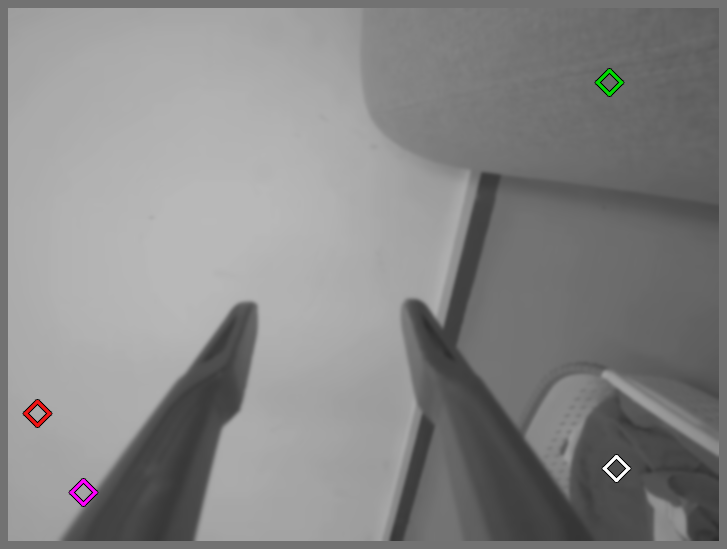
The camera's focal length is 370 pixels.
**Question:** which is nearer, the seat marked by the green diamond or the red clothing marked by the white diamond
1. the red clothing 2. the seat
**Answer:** 2

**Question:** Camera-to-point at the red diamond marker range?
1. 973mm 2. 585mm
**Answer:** 2

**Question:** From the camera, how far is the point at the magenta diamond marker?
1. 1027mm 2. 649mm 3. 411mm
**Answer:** 2

